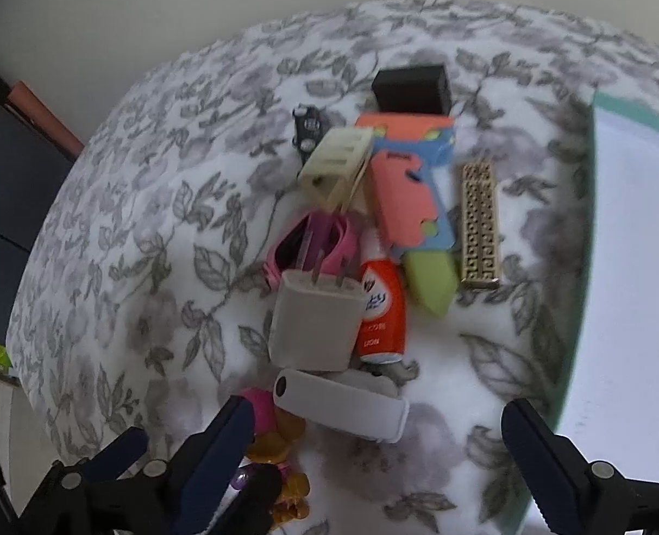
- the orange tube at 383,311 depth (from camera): 16.4 cm
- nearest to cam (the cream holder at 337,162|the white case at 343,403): the white case
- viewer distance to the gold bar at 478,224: 17.0 cm
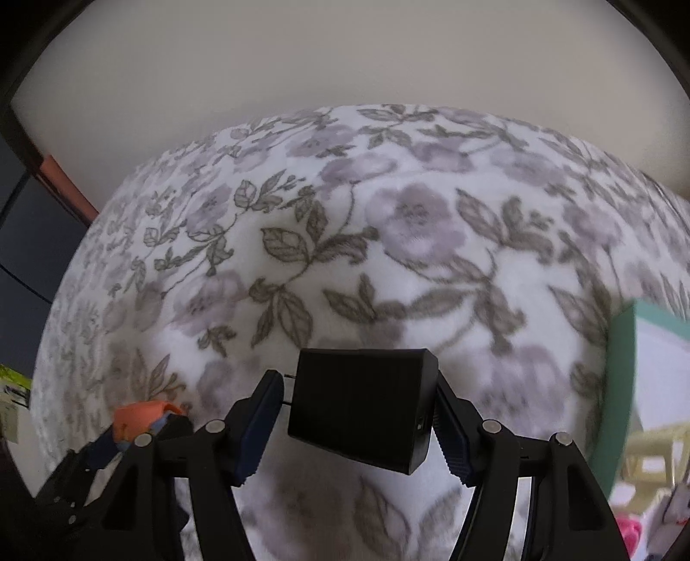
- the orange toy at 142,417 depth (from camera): 11.5 cm
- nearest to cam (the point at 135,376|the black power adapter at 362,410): the black power adapter at 362,410
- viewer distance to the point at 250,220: 20.9 cm
